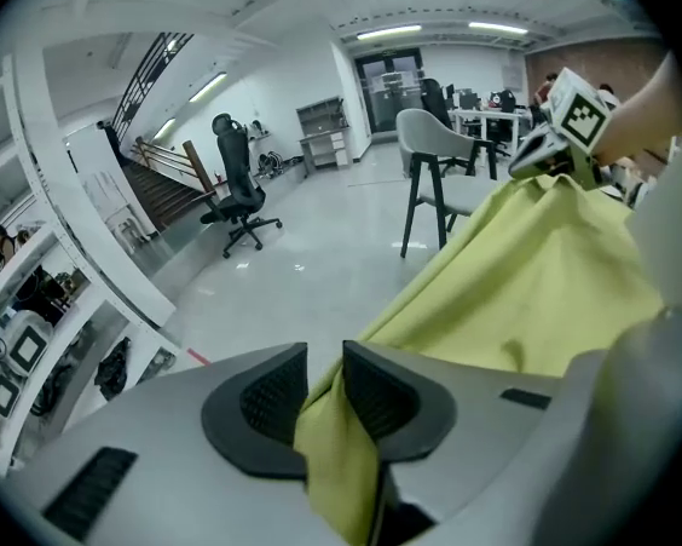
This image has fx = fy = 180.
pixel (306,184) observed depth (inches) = 108.1
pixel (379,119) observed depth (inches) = 165.1
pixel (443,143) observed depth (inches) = 30.0
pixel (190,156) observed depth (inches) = 92.8
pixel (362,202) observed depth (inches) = 70.6
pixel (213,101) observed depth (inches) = 94.5
